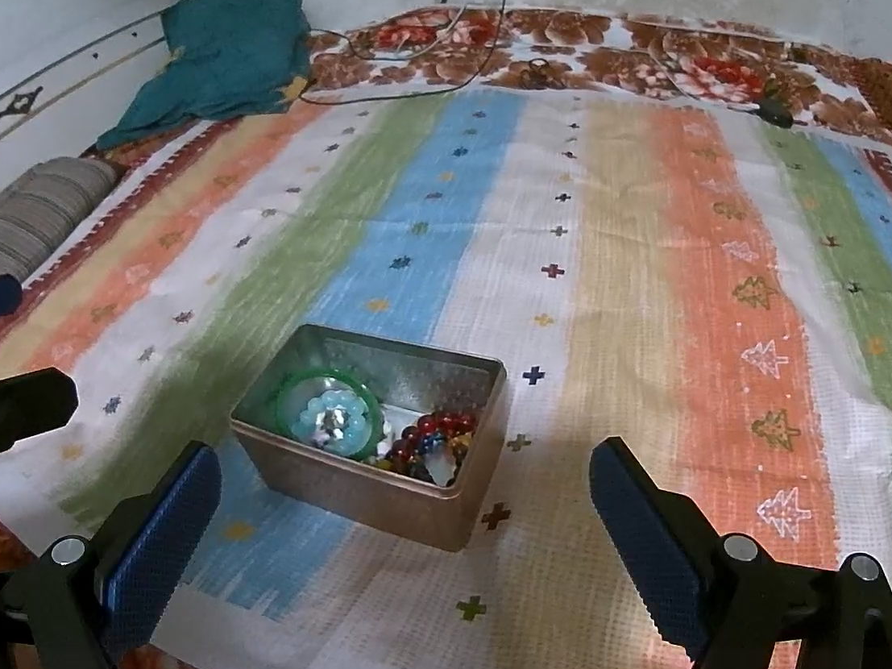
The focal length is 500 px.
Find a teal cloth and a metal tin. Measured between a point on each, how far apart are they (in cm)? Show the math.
Teal cloth: at (237, 39), depth ≈ 93.3 cm
Metal tin: at (407, 374), depth ≈ 31.8 cm
Gap across the image ≈ 76.0 cm
Depth gap = 93.3 - 31.8 = 61.5 cm
Total distance = sqrt(gap across the image^2 + depth gap^2) = sqrt(76.0^2 + 61.5^2) = 97.8 cm
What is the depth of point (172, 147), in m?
0.83
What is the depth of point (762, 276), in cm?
37.7
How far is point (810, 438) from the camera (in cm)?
26.1
